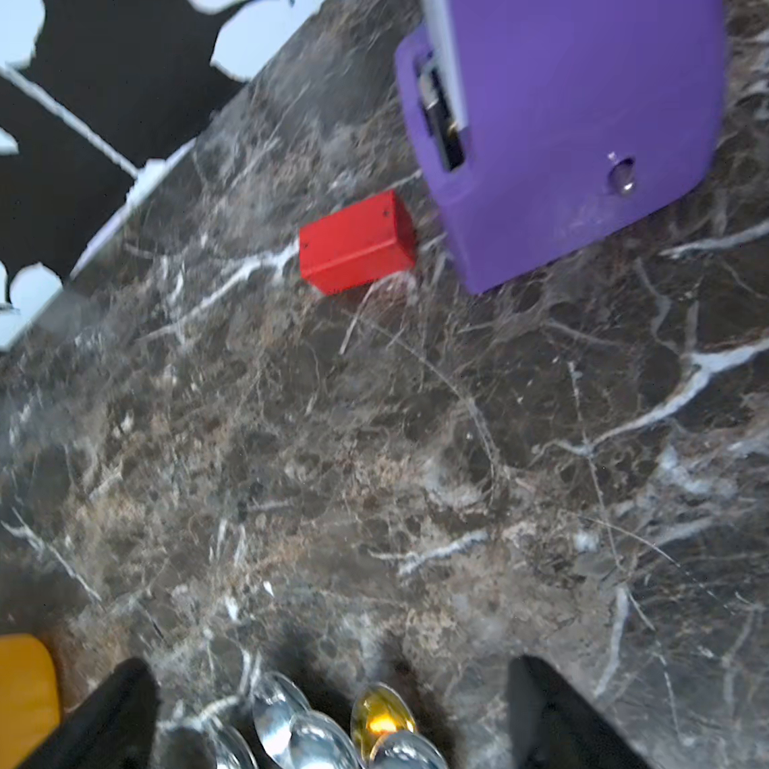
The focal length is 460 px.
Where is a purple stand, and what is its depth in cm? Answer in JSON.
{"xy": [592, 82], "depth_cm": 13.9}
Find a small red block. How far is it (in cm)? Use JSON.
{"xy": [358, 245], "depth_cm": 23.6}
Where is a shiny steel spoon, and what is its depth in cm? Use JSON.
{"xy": [327, 765], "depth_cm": 21.7}
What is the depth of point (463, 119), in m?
0.150
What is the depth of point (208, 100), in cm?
37.1
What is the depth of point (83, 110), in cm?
35.2
